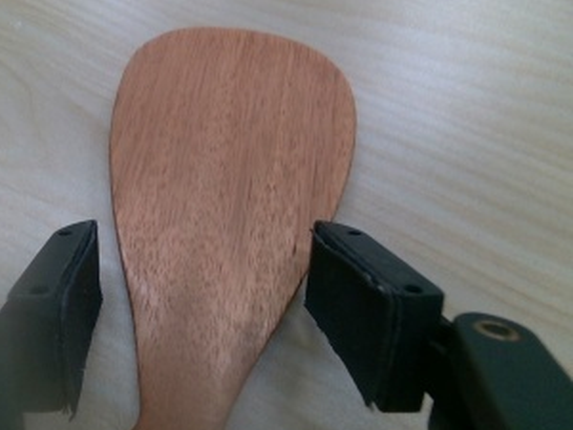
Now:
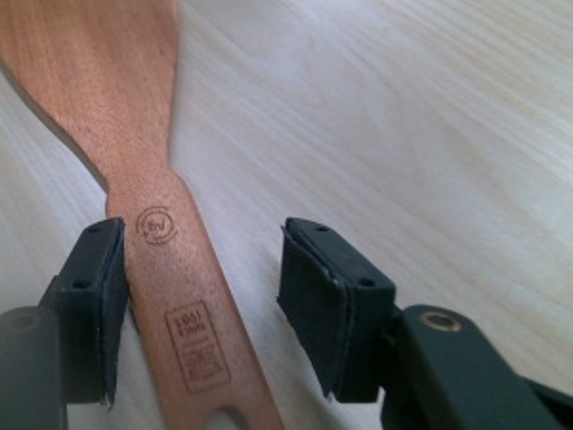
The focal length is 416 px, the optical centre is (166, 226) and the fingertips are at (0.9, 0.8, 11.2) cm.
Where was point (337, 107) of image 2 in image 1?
out of view
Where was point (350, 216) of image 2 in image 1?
out of view
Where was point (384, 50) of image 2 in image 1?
[15, 45]
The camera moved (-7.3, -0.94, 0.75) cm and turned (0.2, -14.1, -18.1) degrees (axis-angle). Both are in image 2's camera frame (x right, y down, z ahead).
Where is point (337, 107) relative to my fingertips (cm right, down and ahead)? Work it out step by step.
Same point in image 1: out of view, so can't triangulate
Estimated depth ~ 13.8 cm
Right of the camera = (x - centre x) * depth / focal length = (337 - 166) * 13.8 / 416 = 5.7 cm
Down from the camera = (y - centre y) * depth / focal length = (107 - 226) * 13.8 / 416 = -3.9 cm
From the fingertips = (right, down, depth) - fingertips = (5.7, -3.9, 13.8) - (0.9, 0.8, 11.2) = (4.8, -4.7, 2.6) cm
Between the fingers? no
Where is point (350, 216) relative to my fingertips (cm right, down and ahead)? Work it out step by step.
Same point in image 1: out of view, so can't triangulate
Estimated depth ~ 12.0 cm
Right of the camera = (x - centre x) * depth / focal length = (350 - 166) * 12.0 / 416 = 5.3 cm
Down from the camera = (y - centre y) * depth / focal length = (216 - 226) * 12.0 / 416 = -0.3 cm
From the fingertips = (right, down, depth) - fingertips = (5.3, -0.3, 12.0) - (0.9, 0.8, 11.2) = (4.4, -1.1, 0.8) cm
Between the fingers? maybe
